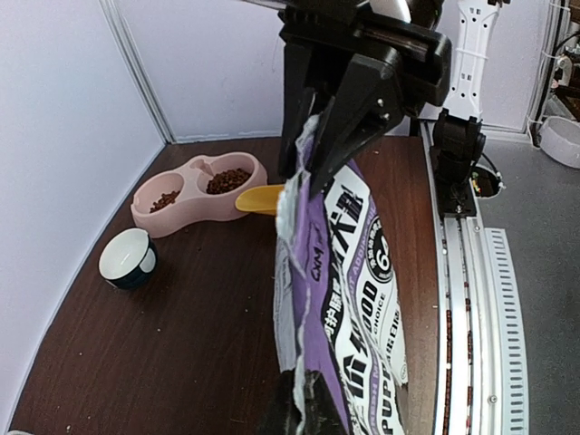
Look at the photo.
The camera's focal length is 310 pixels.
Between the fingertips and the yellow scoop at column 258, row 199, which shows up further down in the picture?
the fingertips
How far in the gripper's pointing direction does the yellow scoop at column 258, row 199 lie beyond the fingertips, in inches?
roughly 17.0 in
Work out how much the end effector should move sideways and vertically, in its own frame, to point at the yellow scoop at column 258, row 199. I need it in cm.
left 7.4 cm, down 8.5 cm
